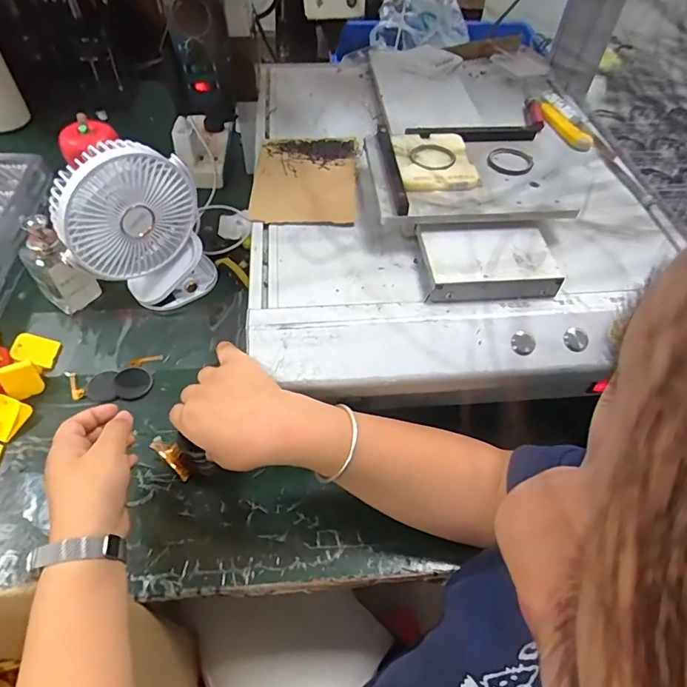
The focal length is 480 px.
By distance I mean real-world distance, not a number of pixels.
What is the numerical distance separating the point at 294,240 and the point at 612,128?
0.475 m

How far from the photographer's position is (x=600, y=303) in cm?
43.5

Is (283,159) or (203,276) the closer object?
(283,159)

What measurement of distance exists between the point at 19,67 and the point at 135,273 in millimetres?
640

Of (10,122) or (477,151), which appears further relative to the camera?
(10,122)

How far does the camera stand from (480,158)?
505mm

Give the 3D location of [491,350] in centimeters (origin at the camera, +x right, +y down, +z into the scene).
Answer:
(13.1, 0.6, 42.5)

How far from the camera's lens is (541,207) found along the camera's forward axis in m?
0.463

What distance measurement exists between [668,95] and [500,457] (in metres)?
0.605

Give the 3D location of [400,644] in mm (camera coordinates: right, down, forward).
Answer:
(70, 367, 584)

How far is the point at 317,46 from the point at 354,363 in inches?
27.37

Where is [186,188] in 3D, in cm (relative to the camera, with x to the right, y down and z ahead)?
(-17.8, -17.6, 54.3)

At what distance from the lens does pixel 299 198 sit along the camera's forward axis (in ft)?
1.735

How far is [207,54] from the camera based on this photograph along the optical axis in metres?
0.590

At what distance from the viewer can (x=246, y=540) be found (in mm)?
444

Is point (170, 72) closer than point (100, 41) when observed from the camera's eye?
Yes

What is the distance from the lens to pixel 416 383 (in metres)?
0.421

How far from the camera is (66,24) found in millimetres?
842

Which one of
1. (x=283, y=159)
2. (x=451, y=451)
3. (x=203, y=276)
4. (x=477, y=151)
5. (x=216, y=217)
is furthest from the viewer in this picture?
(x=216, y=217)

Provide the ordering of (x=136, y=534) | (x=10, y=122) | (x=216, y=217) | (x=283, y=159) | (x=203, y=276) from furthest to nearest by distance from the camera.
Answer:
1. (x=10, y=122)
2. (x=216, y=217)
3. (x=203, y=276)
4. (x=283, y=159)
5. (x=136, y=534)

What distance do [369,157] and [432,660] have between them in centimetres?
45.6

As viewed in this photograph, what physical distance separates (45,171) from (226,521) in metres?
0.601

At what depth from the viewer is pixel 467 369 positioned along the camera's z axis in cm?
42.0
